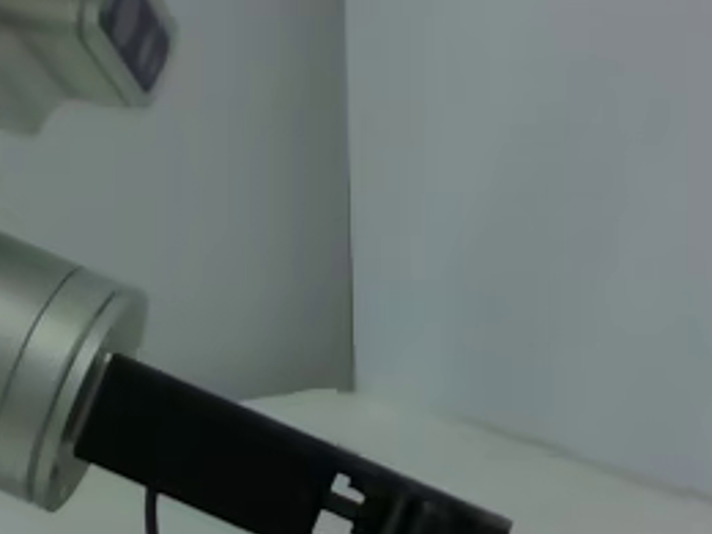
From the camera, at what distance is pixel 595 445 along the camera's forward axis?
2.736 ft

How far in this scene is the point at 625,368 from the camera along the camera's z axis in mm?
809

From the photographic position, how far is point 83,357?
38.4 centimetres

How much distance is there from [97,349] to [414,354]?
23.08 inches

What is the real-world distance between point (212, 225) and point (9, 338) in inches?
23.21

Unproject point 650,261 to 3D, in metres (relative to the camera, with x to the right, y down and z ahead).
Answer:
(0.134, -0.002, 0.785)

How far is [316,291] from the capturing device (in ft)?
3.34

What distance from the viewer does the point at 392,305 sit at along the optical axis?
978 mm

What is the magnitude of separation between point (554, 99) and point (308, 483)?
1.557 ft

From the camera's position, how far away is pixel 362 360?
101.4 centimetres

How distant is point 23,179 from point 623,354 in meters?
0.33

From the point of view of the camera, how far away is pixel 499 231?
88.1cm

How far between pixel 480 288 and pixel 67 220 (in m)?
0.23

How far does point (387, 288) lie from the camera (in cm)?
98.2

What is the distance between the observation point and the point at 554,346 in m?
0.85

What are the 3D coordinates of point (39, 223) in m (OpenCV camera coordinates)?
(-0.174, -0.025, 0.910)

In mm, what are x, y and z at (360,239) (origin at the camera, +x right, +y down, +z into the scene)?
(2, -16, 1004)

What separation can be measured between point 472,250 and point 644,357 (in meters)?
0.14
